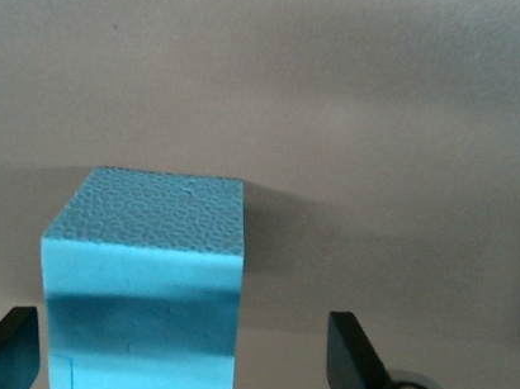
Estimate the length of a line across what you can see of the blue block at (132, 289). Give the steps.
Actual size ≈ 5.6 cm
Edges: (43, 282), (239, 299)
Size in pixels = √((239 − 43)² + (299 − 282)²) = 197 px
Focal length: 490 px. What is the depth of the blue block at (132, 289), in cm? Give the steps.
Depth = focal length × actual size ÷ size in pixels = 490 × 5.6 ÷ 197 = 13.9 cm
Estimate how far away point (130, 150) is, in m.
0.191
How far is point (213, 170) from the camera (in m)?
0.192
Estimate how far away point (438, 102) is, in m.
0.177
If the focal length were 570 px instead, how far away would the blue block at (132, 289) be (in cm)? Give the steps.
Depth = focal length × actual size ÷ size in pixels = 570 × 5.6 ÷ 197 = 16.2 cm
